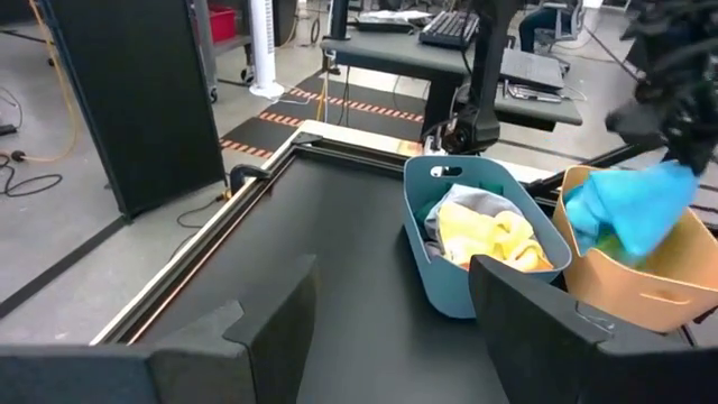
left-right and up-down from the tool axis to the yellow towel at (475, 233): right: 0.144 m / down: 0.152 m
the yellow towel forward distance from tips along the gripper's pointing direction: 0.361 m
